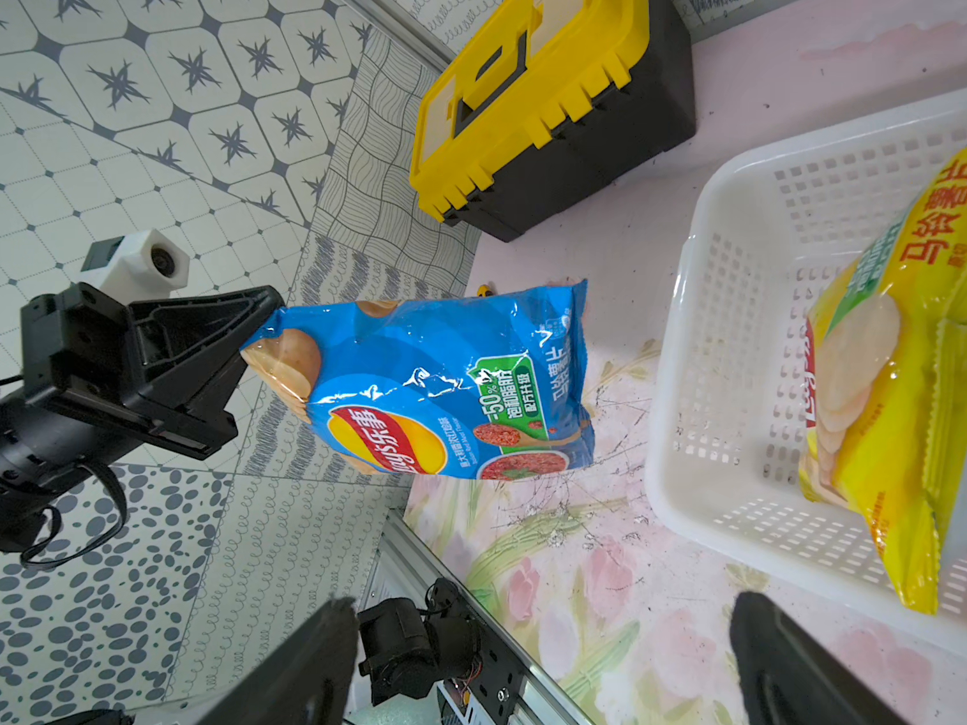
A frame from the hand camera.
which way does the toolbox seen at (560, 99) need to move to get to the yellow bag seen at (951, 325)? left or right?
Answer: right
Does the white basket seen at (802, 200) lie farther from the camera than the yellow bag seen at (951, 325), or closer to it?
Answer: farther
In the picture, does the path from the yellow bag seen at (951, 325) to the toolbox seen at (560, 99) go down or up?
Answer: up
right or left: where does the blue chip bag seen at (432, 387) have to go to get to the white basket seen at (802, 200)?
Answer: right
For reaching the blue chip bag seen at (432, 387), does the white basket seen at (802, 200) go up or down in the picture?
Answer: down
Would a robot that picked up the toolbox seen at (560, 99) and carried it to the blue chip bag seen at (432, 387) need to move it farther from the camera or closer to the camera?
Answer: closer
